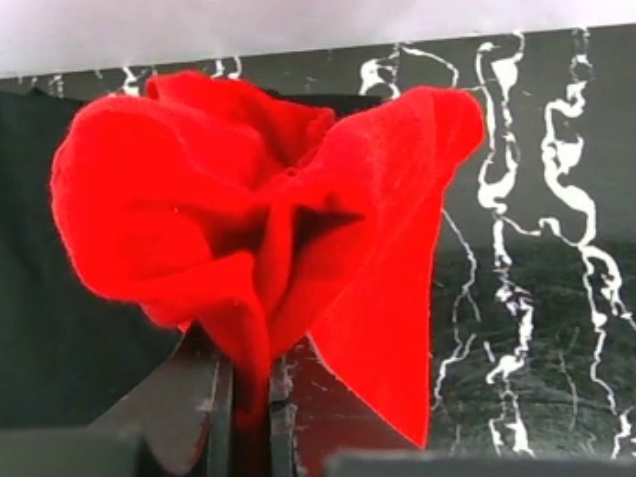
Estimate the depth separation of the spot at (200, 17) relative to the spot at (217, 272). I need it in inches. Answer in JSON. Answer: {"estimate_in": 11.7}
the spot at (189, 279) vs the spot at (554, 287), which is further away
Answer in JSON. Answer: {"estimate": "spot at (554, 287)"}
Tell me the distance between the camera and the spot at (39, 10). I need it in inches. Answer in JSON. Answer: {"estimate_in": 15.0}
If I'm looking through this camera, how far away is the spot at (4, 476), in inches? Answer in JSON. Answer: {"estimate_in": 1.4}
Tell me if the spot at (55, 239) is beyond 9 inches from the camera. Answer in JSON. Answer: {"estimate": true}
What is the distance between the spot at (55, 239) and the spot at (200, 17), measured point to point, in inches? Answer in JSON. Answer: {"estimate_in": 6.3}
